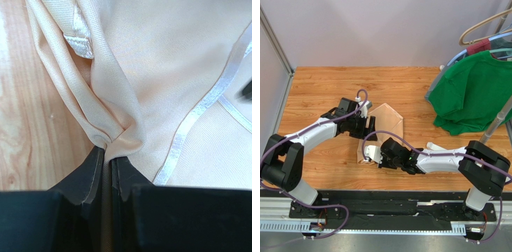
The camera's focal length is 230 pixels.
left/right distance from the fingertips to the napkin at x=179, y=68 With respect to the gripper tips, the lateral displacement of the napkin at x=179, y=68 is 2.2 inches to the right.
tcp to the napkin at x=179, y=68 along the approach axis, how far Counting only the direction the gripper points, the napkin at x=179, y=68 is ahead of the jaw tips by 2.3 inches.
